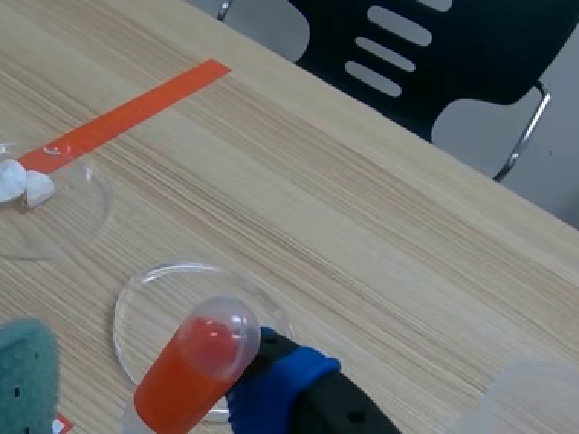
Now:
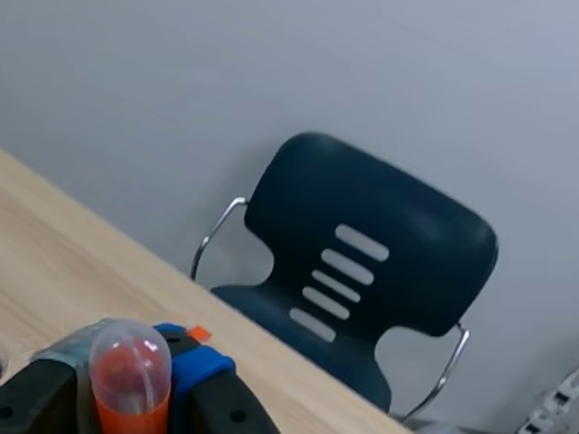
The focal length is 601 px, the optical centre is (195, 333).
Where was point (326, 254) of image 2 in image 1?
[372, 12]
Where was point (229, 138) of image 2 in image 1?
out of view
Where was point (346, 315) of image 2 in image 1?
[397, 92]
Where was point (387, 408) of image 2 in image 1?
hidden
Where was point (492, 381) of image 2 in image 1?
[563, 173]
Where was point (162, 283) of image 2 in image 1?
[163, 11]
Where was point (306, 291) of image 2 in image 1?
[349, 66]
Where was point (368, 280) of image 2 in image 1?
[426, 40]
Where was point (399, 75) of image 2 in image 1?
out of view
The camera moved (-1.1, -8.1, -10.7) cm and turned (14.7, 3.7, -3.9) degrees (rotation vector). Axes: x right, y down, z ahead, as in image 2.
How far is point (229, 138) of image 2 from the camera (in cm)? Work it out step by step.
Same point in image 1: out of view, so can't triangulate
Depth ≈ 118.9 cm
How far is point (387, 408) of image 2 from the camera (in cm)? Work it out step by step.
Same point in image 1: hidden, so can't triangulate
Depth ≈ 112.1 cm
